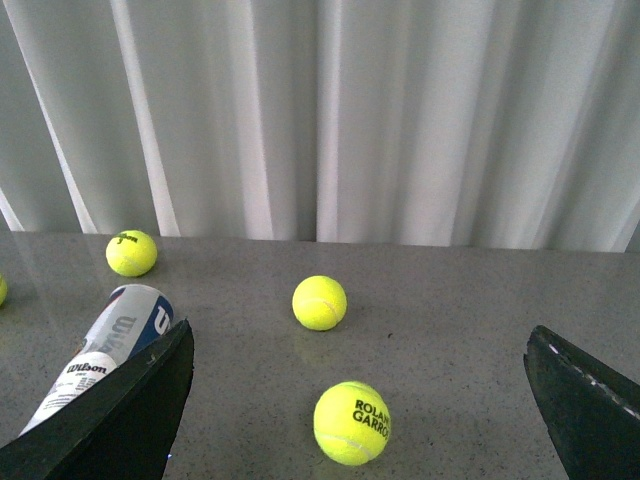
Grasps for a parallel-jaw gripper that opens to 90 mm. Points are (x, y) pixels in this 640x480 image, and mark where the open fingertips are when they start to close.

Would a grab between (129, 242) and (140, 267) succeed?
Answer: Yes

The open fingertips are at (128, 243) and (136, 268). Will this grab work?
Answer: Yes

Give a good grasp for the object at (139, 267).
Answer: [[101, 257], [161, 251]]

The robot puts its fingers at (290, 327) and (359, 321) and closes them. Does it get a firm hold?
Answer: No

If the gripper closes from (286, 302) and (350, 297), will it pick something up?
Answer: Yes

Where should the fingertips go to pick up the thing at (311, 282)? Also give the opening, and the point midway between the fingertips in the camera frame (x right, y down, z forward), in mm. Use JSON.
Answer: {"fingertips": [[287, 304], [352, 304]], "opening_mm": 82, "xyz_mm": [-1, 75, 505]}

